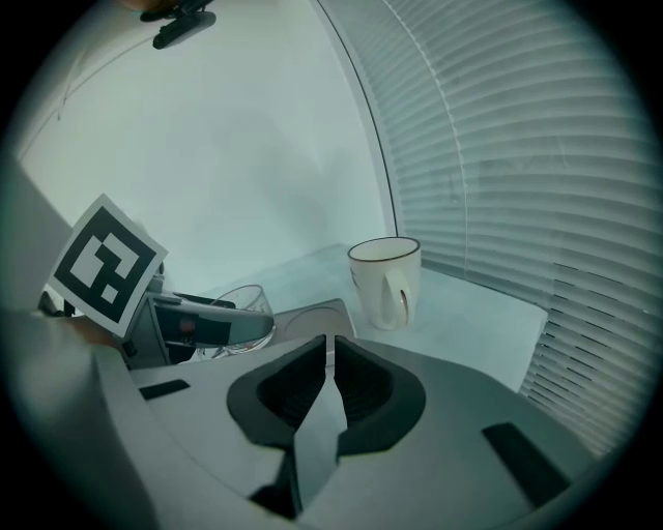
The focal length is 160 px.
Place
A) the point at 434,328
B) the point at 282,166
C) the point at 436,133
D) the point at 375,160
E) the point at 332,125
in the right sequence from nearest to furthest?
the point at 434,328
the point at 436,133
the point at 375,160
the point at 332,125
the point at 282,166

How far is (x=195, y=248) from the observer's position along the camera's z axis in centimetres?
42.0

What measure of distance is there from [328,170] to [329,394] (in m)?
0.556

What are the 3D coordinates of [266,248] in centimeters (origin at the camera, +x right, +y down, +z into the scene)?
(-22.6, -4.6, 51.6)

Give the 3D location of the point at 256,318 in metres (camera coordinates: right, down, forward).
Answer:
(-0.065, 0.048, 0.123)

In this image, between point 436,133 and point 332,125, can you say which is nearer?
point 436,133

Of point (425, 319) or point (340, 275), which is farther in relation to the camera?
point (340, 275)

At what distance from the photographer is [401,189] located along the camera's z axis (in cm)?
30.2

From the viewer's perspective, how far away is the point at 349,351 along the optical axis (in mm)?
87

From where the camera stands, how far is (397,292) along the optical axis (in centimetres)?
11.1

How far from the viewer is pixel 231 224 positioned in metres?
0.452

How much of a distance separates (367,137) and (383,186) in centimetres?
12.2

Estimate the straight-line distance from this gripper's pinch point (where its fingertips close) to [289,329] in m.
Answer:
0.095

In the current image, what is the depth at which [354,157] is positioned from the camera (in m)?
0.354

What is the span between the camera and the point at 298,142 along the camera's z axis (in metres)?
0.468

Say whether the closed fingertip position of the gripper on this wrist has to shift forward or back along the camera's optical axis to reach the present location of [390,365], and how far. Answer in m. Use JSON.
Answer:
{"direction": "back", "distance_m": 0.041}

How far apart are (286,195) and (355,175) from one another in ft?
0.818

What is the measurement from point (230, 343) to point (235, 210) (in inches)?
18.79

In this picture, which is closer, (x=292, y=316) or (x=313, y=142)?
(x=292, y=316)

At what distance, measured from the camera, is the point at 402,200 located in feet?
1.017

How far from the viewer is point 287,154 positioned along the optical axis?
0.466m

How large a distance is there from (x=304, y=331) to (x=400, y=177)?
335 mm

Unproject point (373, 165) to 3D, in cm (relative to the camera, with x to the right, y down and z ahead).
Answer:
(9.3, -21.9, 31.4)

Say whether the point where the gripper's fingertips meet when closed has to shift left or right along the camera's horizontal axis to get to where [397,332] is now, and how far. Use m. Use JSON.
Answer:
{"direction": "right", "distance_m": 0.080}

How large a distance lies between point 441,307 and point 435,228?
0.166 m

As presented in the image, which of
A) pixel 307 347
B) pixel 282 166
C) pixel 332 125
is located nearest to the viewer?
pixel 307 347

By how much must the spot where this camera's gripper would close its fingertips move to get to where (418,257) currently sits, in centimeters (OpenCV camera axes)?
(8.5, -5.8, 2.5)
